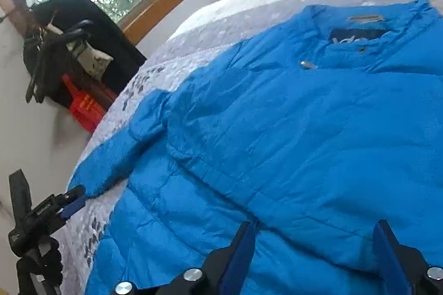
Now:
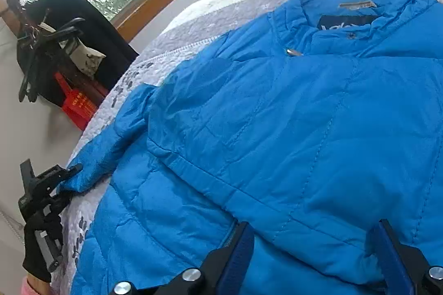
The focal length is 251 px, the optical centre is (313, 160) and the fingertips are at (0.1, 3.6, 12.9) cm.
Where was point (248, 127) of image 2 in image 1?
[266, 135]
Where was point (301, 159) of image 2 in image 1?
[315, 165]
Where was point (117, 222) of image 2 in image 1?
[138, 223]
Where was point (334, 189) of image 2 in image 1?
[343, 190]
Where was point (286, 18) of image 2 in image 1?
[298, 30]
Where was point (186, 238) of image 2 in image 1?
[210, 237]
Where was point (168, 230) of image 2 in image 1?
[193, 230]
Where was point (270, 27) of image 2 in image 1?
[283, 38]
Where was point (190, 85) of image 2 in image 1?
[208, 94]
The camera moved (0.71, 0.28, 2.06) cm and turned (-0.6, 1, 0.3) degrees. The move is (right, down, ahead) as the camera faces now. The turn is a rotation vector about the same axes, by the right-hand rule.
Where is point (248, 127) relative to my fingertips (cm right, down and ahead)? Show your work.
Same point in image 1: (266, 135)
Lens distortion: too large to triangulate
Estimated depth ~ 18.6 cm
Right of the camera = (x - centre x) * depth / focal length = (248 - 313) * 18.6 / 251 = -4.8 cm
Down from the camera = (y - centre y) * depth / focal length = (127 - 160) * 18.6 / 251 = -2.4 cm
From the fingertips = (right, down, depth) - fingertips = (-4.8, -2.4, 18.6) - (0.1, 3.6, 12.9) = (-4.9, -6.0, 5.7) cm
Would the fingertips close on that exact spot? no
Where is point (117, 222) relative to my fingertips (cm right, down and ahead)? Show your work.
Same point in image 1: (138, 223)
Lens distortion: too large to triangulate
Estimated depth ~ 19.1 cm
Right of the camera ~ -19.9 cm
Down from the camera ~ 6.3 cm
From the fingertips = (right, down, depth) - fingertips = (-19.9, 6.3, 19.1) - (0.1, 3.6, 12.9) = (-20.0, 2.7, 6.2) cm
Would the fingertips close on that exact spot? no
